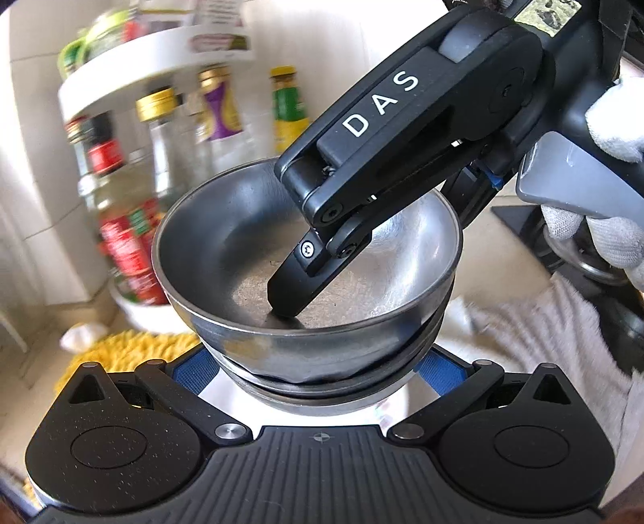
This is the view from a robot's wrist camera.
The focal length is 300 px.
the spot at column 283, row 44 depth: 15.4 in
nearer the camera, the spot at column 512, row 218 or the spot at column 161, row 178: the spot at column 161, row 178
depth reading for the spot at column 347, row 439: 2.3 in
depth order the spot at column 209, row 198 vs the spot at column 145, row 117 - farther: the spot at column 145, row 117
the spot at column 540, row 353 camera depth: 9.1 in
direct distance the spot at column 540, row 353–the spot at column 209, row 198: 12.1 in
